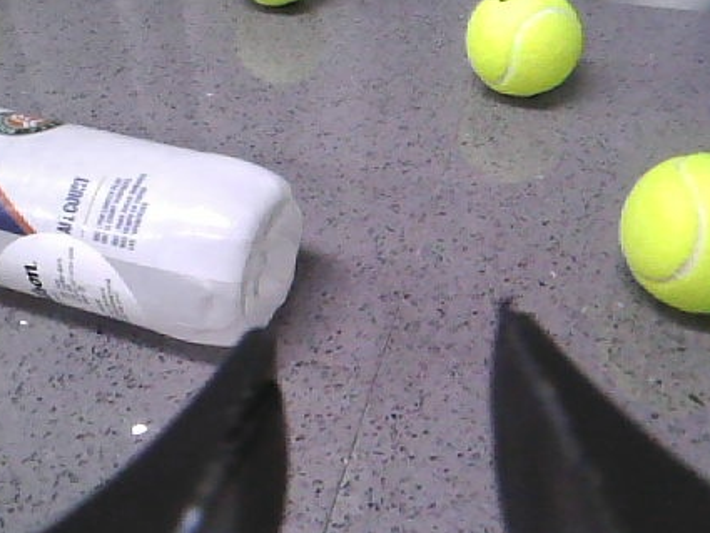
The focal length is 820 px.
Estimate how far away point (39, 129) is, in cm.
32.6
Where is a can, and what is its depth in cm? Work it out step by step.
Pixel: (79, 214)
Edges: (43, 297), (80, 126)
Apparent size = sqrt((80 - 43)^2 + (297 - 126)^2) = 175 px
Physical size: about 6.8 cm
Distance = focal length * physical size / apparent size = 820 * 6.8 / 175 = 31.9 cm
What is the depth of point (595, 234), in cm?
39.1
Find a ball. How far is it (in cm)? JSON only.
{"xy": [707, 233], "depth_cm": 32.0}
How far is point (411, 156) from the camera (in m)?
0.445
